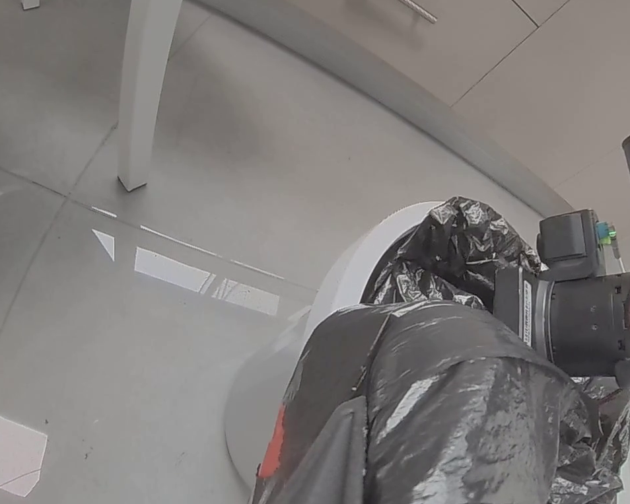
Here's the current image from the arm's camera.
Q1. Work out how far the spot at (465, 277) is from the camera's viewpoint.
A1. It's 7.4 inches away.

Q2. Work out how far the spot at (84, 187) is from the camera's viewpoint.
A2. It's 13.2 inches away.

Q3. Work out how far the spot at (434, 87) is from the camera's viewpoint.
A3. It's 22.5 inches away.

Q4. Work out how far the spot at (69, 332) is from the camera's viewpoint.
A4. It's 10.9 inches away.

